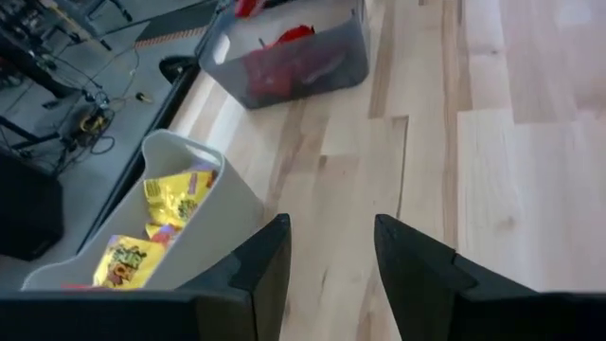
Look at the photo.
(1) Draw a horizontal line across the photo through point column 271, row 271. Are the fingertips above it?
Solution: yes
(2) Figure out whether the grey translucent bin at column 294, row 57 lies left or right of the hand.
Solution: left
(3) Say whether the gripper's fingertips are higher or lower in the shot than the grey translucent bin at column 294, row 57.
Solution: lower
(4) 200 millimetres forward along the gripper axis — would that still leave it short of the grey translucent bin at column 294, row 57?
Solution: yes
